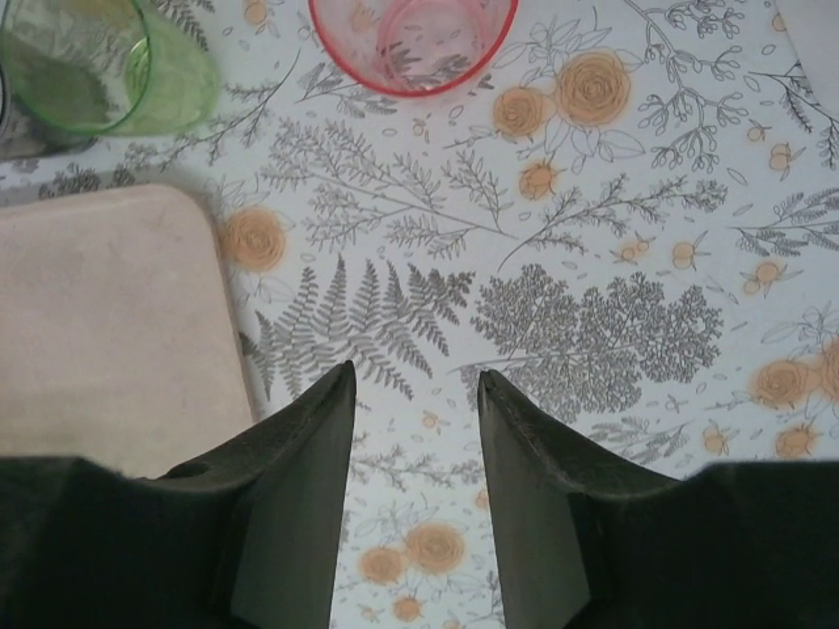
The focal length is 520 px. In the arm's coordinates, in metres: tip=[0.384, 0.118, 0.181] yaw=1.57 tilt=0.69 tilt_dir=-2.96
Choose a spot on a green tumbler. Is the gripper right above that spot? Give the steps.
Green tumbler: at (95, 66)
Going straight down, the gripper lands at: (460, 292)
Error right in the image ≈ -0.220 m
Error up in the image ≈ 0.134 m
Image right, in the arm's axes = (cos(yaw), sin(yaw)) = (cos(1.57), sin(1.57)) = (0.001, 1.000)
Image up, in the arm's axes = (-sin(yaw), cos(yaw)) = (-1.000, 0.001)
Move = error right × image right + error up × image up = -0.220 × (0.001, 1.000) + 0.134 × (-1.000, 0.001) = (-0.134, -0.220) m
Target = tip + move = (0.384, 0.118) + (-0.134, -0.220) = (0.250, -0.102) m
Distance to move = √((-0.134)² + (-0.220)²) = 0.258 m
Lined up (within 0.02 m)? 0.258 ≥ 0.02, so no
